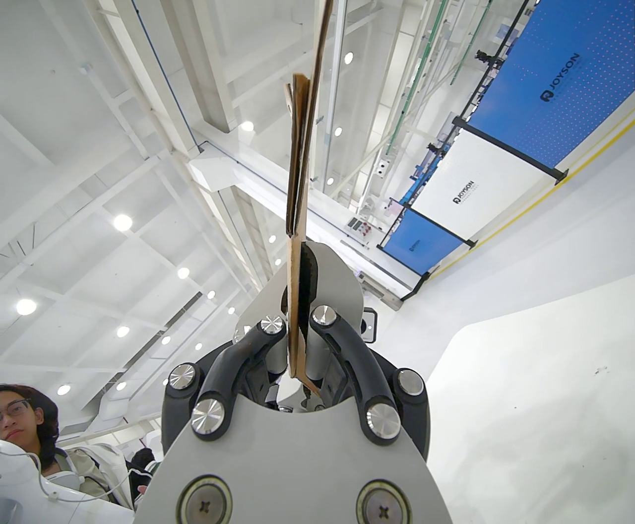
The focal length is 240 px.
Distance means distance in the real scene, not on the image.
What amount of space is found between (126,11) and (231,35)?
139.4cm

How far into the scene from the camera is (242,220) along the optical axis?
508.0 cm

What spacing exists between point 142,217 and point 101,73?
1.769 m

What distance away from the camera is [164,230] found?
3892mm

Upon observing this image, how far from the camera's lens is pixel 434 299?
10.635ft

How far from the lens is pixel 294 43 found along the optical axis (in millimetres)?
3532

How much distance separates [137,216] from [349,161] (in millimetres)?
4748

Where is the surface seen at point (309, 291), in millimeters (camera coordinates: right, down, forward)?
(4, 15, 111)

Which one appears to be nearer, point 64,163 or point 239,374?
point 239,374

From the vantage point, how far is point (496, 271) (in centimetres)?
219.0

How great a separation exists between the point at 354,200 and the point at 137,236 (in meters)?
4.871

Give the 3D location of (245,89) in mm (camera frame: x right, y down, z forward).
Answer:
(-807, -2488, 3444)

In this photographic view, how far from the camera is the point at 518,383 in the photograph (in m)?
0.315

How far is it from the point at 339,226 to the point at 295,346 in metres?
4.029

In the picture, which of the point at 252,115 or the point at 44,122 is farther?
the point at 252,115

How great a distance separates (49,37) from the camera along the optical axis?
186.8 centimetres

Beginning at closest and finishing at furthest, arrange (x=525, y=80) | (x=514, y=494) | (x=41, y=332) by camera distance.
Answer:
(x=514, y=494), (x=525, y=80), (x=41, y=332)

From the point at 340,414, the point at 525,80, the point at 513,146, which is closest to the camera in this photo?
the point at 340,414

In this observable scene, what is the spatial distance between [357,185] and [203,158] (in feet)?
13.684

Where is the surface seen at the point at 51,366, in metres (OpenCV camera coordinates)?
(-3.766, 1.642, 3.519)

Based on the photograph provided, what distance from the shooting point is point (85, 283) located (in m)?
3.355

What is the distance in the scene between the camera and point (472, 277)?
2.616 metres

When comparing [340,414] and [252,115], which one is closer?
[340,414]
